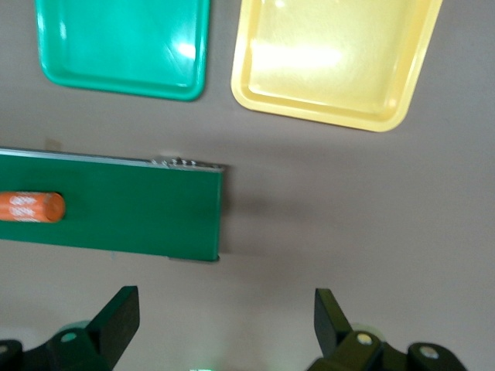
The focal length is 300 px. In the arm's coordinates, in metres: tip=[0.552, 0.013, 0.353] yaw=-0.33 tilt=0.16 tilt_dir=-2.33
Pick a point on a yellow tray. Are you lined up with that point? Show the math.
Yellow tray: pixel (332, 62)
Spot straight below the gripper: (254, 167)
Gap right in the picture ~ 0.120 m
Gap up in the picture ~ 0.163 m
Picture right, in the arm's axes = (cos(yaw), sin(yaw)) = (cos(-0.33), sin(-0.33)) = (0.946, -0.324)
Picture up, in the arm's axes = (-sin(yaw), cos(yaw)) = (0.324, 0.946)
Move = gap right * picture right + gap up * picture up = 0.120 * (0.946, -0.324) + 0.163 * (0.324, 0.946) = (0.166, 0.115) m
New position = tip + move = (0.552, 0.013) + (0.166, 0.115) = (0.718, 0.128) m
Distance to move = sqrt(0.166**2 + 0.115**2) = 0.202 m
Lined up (within 0.02 m)? 0.202 >= 0.02, so no
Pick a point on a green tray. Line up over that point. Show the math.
Green tray: pixel (124, 46)
Spot straight below the gripper: (254, 167)
Gap right in the picture ~ -0.201 m
Gap up in the picture ~ 0.194 m
Picture right, in the arm's axes = (cos(yaw), sin(yaw)) = (cos(-0.33), sin(-0.33)) = (0.946, -0.324)
Picture up, in the arm's axes = (-sin(yaw), cos(yaw)) = (0.324, 0.946)
Move = gap right * picture right + gap up * picture up = -0.201 * (0.946, -0.324) + 0.194 * (0.324, 0.946) = (-0.127, 0.249) m
New position = tip + move = (0.552, 0.013) + (-0.127, 0.249) = (0.425, 0.262) m
Distance to move = sqrt((-0.127)**2 + 0.249**2) = 0.280 m
Lined up before moving (within 0.02 m)? 0.280 >= 0.02, so no
